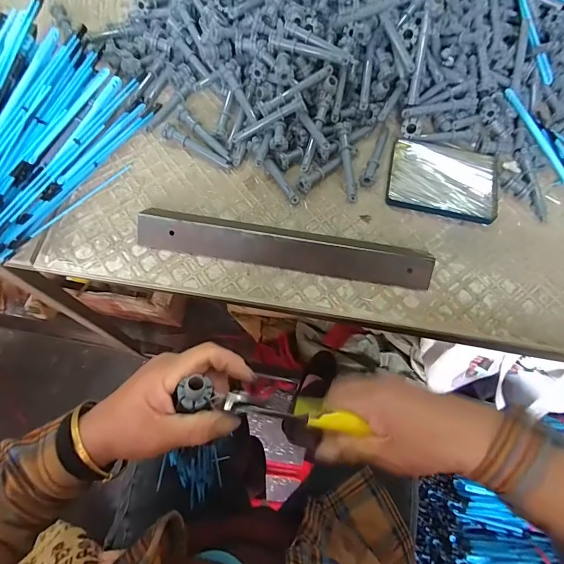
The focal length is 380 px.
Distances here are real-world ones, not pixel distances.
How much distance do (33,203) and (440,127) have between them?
48.7cm

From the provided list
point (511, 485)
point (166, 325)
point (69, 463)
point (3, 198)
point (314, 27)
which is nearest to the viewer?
point (511, 485)

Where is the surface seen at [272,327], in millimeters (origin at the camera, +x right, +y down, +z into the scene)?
(-29, 136, 1120)

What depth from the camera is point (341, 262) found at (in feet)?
1.333

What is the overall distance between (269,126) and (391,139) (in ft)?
0.516

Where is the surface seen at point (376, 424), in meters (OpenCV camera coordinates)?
(0.065, 0.099, 0.262)

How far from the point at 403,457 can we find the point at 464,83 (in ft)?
1.513

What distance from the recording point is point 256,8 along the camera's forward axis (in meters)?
0.479

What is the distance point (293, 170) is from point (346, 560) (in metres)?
0.427

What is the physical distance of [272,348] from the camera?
111.2 cm

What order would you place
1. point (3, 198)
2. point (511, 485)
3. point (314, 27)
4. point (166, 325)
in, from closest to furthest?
1. point (511, 485)
2. point (3, 198)
3. point (314, 27)
4. point (166, 325)

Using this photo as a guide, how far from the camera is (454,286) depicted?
410mm

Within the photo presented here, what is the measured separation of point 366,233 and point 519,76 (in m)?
0.302

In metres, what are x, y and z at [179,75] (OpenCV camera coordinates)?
(-0.134, -0.268, 0.491)

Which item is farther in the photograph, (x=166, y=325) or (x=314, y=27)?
(x=166, y=325)

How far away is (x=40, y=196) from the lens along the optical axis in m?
0.406

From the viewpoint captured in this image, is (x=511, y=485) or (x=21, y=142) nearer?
(x=511, y=485)

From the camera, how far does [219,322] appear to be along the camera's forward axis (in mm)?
1123

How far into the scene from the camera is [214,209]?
17.22 inches

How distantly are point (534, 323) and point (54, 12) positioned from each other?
72.8 centimetres

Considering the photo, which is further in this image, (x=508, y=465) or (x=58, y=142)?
(x=58, y=142)

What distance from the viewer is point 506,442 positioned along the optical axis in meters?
0.238

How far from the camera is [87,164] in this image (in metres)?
0.436
